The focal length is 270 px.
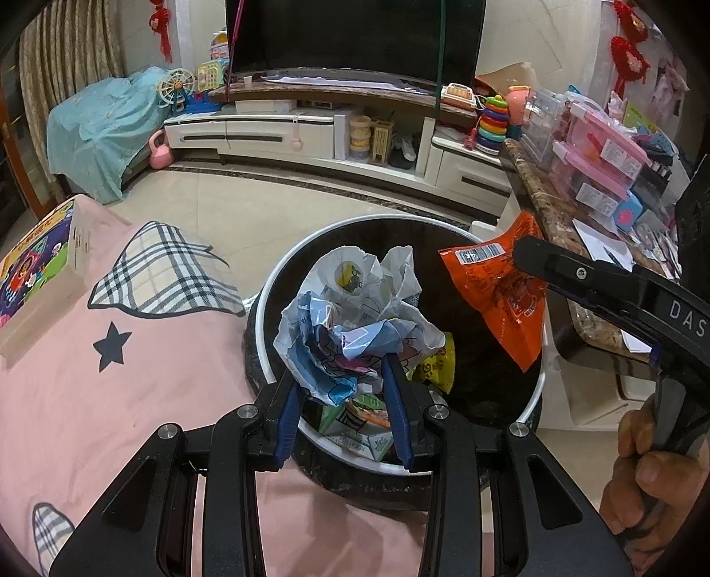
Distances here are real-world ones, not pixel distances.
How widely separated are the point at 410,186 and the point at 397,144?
243 millimetres

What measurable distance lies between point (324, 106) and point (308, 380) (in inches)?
49.01

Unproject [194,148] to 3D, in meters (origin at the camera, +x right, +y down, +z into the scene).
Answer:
(-0.851, -0.832, 1.253)

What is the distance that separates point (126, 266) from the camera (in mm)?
216

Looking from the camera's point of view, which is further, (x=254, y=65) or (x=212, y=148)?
(x=212, y=148)

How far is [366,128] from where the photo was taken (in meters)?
0.98

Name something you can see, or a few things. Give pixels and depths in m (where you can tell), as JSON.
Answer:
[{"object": "crumpled white-and-blue plastic wrapper", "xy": [350, 324], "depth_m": 0.102}, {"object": "pink star-print bedspread", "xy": [111, 399]}]

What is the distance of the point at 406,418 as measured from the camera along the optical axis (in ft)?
0.25

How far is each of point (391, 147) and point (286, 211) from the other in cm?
54.0

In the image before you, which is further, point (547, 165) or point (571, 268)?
point (547, 165)

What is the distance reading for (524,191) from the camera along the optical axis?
45.1 cm

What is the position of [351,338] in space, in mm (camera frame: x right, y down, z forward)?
(3, 16, 94)

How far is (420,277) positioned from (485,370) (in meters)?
0.11

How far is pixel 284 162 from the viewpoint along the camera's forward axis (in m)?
1.20

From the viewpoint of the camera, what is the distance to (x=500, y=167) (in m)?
0.81

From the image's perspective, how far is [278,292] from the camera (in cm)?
18.2

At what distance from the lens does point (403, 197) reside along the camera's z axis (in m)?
1.10

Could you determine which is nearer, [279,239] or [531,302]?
[531,302]
